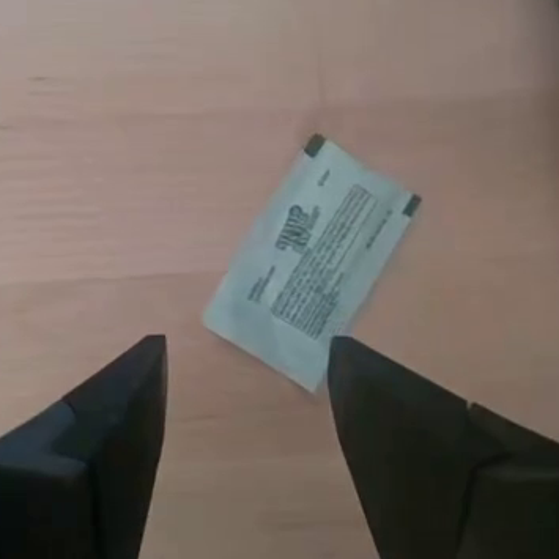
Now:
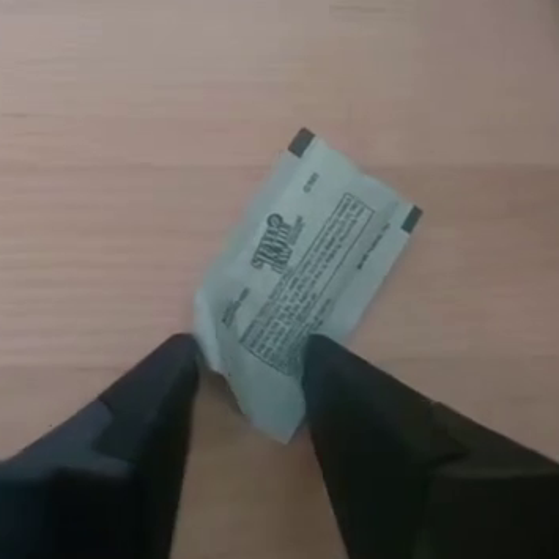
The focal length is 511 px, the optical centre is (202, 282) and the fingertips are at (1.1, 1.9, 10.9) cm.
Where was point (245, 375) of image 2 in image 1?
[272, 334]
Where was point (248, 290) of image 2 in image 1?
[274, 267]
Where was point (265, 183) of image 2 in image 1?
[285, 178]
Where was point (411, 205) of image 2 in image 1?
[410, 195]
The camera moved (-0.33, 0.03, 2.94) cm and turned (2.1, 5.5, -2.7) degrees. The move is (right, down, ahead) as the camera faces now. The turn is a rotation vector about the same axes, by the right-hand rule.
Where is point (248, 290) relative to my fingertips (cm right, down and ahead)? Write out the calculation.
Match in image 1: (274, 267)
Lens distortion: small
Without the rotation = (274, 267) rotated by (-2.1, -5.5, 2.7) degrees = (225, 288)
Parallax in x = 225 - 248 = -23 px
Pixels from centre = 225 - 202 = 23 px
Depth = (focal length * move right - pixels from centre * move ahead) / parallax = (511 * (-0.33) - 23 * 2.94) / (-23) = (-168.63 - 67.62) / (-23) = -236.25 / (-23) = 10.3 cm
Right of the camera = (x - centre x) * depth / focal length = (248 - 202) * 10.3 / 511 = 0.9 cm
Down from the camera = (y - centre y) * depth / focal length = (290 - 282) * 10.3 / 511 = 0.2 cm
Offset = (right, down, depth) - fingertips = (0.9, 0.2, 10.3) - (1.1, 1.9, 10.9) = (-0.2, -1.7, -0.6) cm
Would closing now pinch that exact spot? maybe
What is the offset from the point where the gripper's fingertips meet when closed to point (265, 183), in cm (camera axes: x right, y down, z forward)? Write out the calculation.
Match in image 1: (285, 178)
Lens distortion: small
Without the rotation = (285, 178) rotated by (-2.1, -5.5, 2.7) degrees = (239, 201)
Parallax in x = 239 - 265 = -26 px
Pixels from centre = 239 - 202 = 37 px
Depth = (focal length * move right - pixels from centre * move ahead) / parallax = (511 * (-0.33) - 37 * 2.94) / (-26) = (-168.63 - 108.78) / (-26) = -277.41 / (-26) = 10.7 cm
Right of the camera = (x - centre x) * depth / focal length = (265 - 202) * 10.7 / 511 = 1.3 cm
Down from the camera = (y - centre y) * depth / focal length = (183 - 282) * 10.7 / 511 = -2.1 cm
Offset = (right, down, depth) - fingertips = (1.3, -2.1, 10.7) - (1.1, 1.9, 10.9) = (0.2, -4.0, -0.2) cm
Would closing now pinch that exact spot? no
